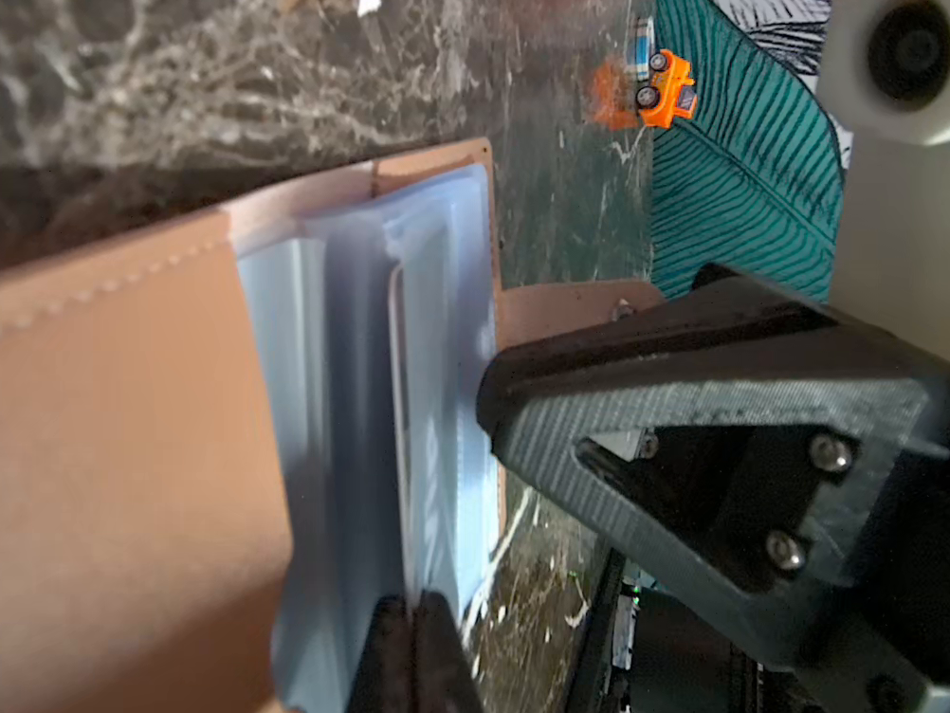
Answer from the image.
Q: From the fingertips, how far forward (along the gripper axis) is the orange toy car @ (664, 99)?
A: Around 36.0 centimeters forward.
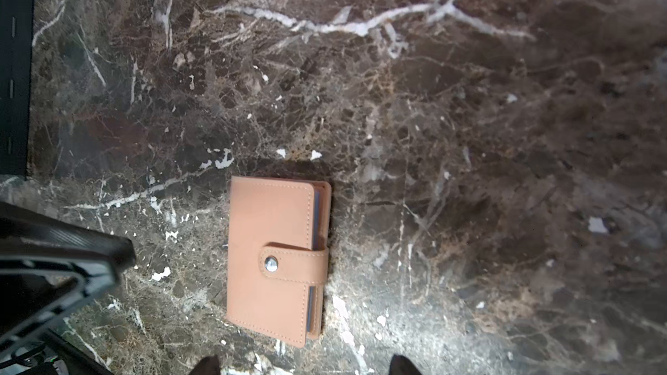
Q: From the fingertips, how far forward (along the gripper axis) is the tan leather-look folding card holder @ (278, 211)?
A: Around 10.3 centimeters forward.
